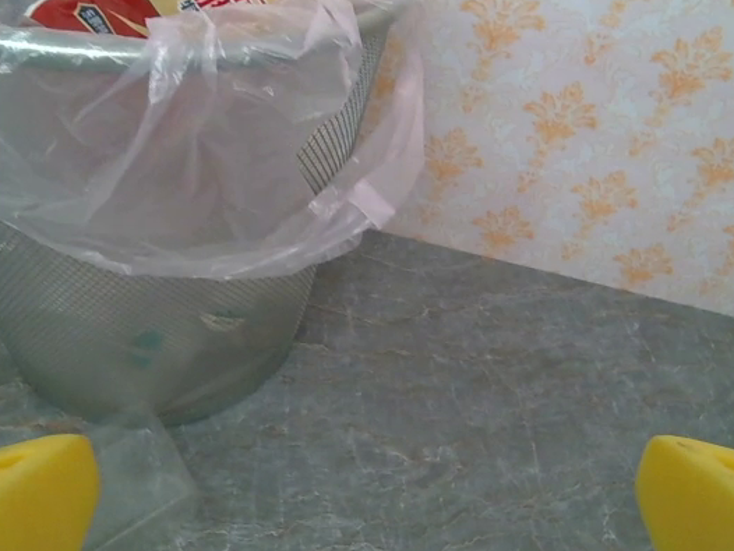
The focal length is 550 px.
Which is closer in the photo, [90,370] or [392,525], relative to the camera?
[90,370]

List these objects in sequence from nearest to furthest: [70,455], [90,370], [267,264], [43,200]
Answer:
[70,455]
[43,200]
[267,264]
[90,370]

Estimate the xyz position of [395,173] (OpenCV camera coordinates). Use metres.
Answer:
(0.012, -0.043, 0.229)

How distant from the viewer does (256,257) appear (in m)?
0.21

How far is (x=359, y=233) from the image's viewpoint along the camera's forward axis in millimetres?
219

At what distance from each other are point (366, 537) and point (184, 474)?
121 millimetres

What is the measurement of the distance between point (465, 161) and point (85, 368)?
33.0 cm

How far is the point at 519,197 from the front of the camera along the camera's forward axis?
488mm

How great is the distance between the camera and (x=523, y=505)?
1.242 feet

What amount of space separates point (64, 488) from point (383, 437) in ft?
1.06

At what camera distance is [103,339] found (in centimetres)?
29.5

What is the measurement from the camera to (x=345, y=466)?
0.37m

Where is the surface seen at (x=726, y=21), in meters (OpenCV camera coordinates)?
(0.245, -0.173, 0.361)

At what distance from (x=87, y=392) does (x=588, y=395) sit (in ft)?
1.23

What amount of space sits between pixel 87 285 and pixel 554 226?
0.40m

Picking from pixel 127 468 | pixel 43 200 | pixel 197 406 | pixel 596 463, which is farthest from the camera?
pixel 596 463

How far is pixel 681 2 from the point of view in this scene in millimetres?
357

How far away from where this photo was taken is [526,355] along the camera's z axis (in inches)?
18.39

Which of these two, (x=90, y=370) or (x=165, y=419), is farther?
(x=165, y=419)

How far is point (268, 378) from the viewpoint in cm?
40.3

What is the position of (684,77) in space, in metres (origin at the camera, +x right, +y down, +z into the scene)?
(0.233, -0.146, 0.392)

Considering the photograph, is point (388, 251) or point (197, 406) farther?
point (388, 251)

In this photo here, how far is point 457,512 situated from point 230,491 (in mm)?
148
